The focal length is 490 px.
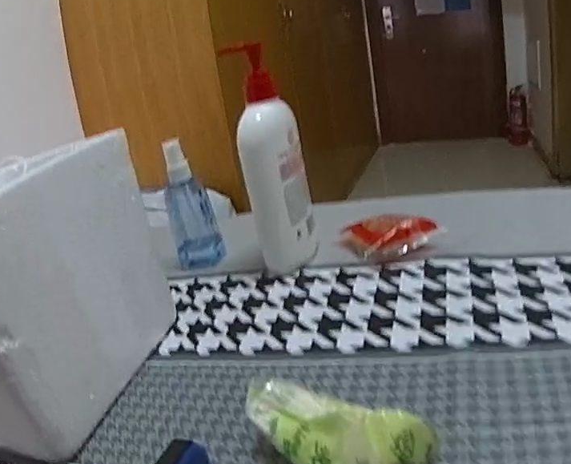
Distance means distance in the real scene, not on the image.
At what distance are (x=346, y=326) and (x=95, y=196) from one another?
0.644 feet

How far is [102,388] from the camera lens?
30.6cm

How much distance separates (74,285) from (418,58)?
12.227ft

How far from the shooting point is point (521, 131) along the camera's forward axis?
3.300 m

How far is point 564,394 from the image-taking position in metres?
0.219

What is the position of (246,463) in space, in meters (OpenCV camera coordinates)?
(-0.025, 0.119, 0.238)

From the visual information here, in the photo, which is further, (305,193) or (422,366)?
(305,193)

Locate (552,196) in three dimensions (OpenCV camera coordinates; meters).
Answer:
(0.279, -0.045, 0.468)

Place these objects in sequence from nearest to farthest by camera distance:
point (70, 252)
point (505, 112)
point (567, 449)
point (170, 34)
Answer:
point (567, 449), point (70, 252), point (170, 34), point (505, 112)

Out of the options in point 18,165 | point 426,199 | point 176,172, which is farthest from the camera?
point 426,199

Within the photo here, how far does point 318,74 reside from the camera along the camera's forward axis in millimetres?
2431

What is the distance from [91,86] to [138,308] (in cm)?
150.6

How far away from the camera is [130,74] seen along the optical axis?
1547mm

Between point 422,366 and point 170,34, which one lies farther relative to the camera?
point 170,34

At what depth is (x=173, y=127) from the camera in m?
1.576

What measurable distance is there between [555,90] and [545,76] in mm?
284

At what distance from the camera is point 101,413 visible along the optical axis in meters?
0.300

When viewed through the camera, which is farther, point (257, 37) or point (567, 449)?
point (257, 37)

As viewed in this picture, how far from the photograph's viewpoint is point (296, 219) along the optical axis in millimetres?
424

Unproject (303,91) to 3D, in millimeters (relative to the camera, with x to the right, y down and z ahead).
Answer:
(58, -647, 2219)

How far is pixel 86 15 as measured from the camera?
4.931 feet

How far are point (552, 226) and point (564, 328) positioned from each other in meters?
0.167

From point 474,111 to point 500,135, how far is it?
0.949ft
